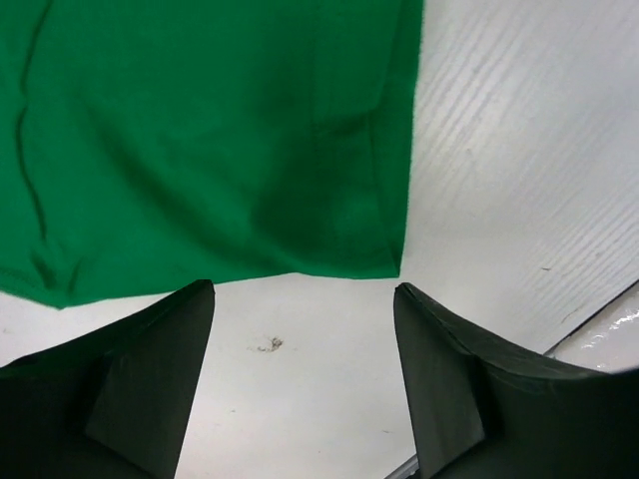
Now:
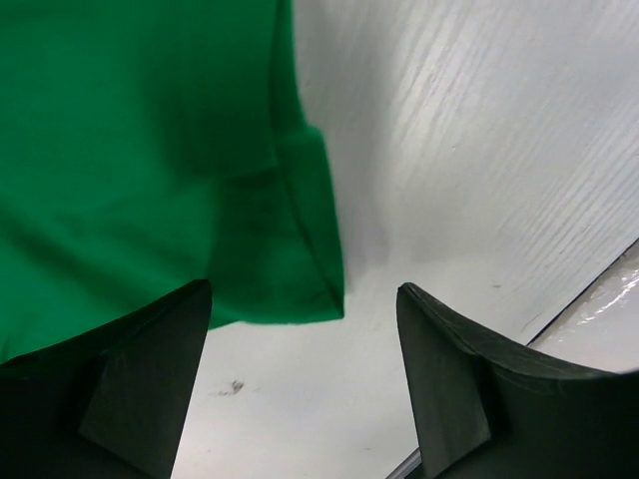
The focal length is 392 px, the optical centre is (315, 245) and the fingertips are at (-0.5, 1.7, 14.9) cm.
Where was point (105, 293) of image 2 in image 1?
[181, 224]
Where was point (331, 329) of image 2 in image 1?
[384, 289]
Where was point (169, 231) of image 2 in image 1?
[253, 168]
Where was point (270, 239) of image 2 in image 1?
[346, 188]
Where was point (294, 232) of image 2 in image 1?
[369, 183]
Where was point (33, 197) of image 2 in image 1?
[142, 119]
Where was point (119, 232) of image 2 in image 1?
[208, 163]
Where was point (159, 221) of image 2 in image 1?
[247, 157]
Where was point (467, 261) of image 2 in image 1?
[521, 240]
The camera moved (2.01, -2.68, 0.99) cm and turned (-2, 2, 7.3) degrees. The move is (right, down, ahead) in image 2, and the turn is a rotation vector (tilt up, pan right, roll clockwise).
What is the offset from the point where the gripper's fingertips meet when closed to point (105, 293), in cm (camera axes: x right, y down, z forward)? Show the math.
In image 1: (181, 224)
Lens distortion: small
With the camera's turn undone = (181, 224) rotated by (2, -2, -7.3) degrees = (163, 228)
Disparity in y = 228 − 293 = -65 px
Pixels from centre = 228 − 245 = -17 px
Depth = (focal length × move down − pixels from centre × move ahead) / disparity = (392 × (-2.68) − (-17) × 0.99) / (-65) = (-1050.56 − (-16.83)) / (-65) = -1033.73 / (-65) = 15.9 cm
Right of the camera ≈ -8.7 cm
Down from the camera ≈ 2.0 cm
Offset = (right, down, depth) − fingertips = (-8.7, 2.0, 15.9) − (-0.5, 1.7, 14.9) = (-8.2, 0.3, 1.0) cm
Between the fingers? no
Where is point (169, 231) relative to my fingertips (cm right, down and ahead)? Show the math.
In image 1: (253, 168)
Lens distortion: small
With the camera's turn undone = (253, 168) rotated by (2, -2, -7.3) degrees = (228, 163)
Disparity in y = 163 − 231 = -68 px
Pixels from centre = 163 − 245 = -82 px
Depth = (focal length × move down − pixels from centre × move ahead) / disparity = (392 × (-2.68) − (-82) × 0.99) / (-68) = (-1050.56 − (-81.18)) / (-68) = -969.38 / (-68) = 14.3 cm
Right of the camera = (x − centre x) × depth / focal length = (169 − 315) × 14.3 / 392 = -5.3 cm
Down from the camera = (y − centre y) × depth / focal length = (231 − 245) × 14.3 / 392 = -0.5 cm
Offset = (right, down, depth) − fingertips = (-5.3, -0.5, 14.3) − (-0.5, 1.7, 14.9) = (-4.8, -2.2, -0.6) cm
Between the fingers? no
